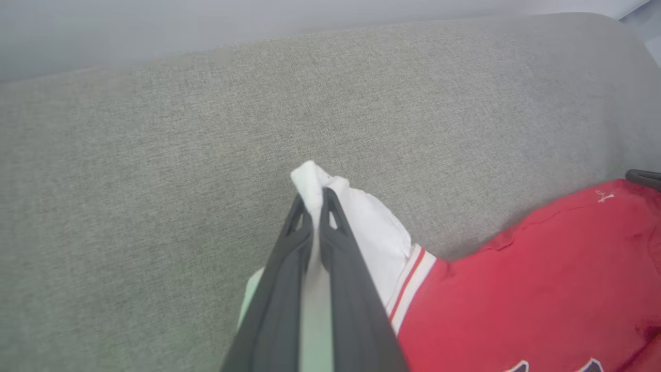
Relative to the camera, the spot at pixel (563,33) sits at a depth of 0.33 m.
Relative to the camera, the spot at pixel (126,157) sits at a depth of 0.16 m.
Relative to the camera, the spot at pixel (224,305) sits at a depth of 0.15 m.
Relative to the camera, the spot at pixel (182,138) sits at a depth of 0.18 m.
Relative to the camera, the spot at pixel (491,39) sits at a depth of 0.29 m.
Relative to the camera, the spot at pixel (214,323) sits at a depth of 0.15 m.
